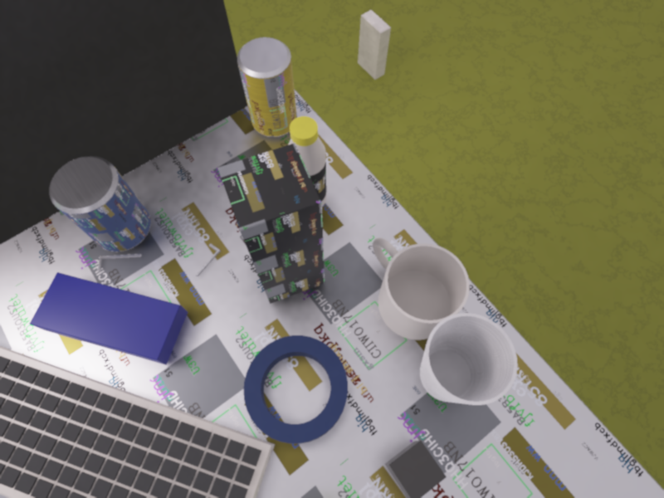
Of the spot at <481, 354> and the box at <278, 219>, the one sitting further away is the spot at <481, 354>.
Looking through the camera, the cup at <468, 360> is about 52.6cm away.
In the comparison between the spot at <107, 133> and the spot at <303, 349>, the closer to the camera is the spot at <303, 349>.
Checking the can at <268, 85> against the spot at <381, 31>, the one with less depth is the can at <268, 85>.
